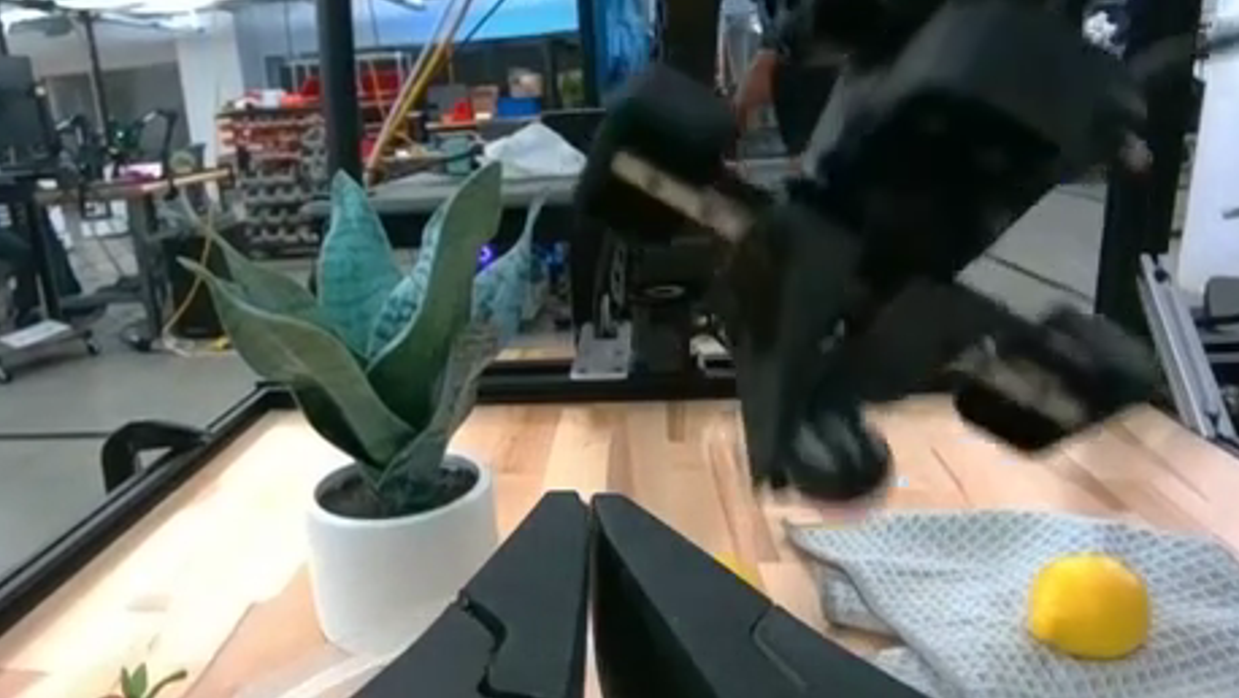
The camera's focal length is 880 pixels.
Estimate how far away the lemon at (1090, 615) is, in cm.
35.0
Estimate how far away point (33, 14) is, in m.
4.64
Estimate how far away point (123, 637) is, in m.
0.44
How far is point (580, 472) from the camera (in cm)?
60.5
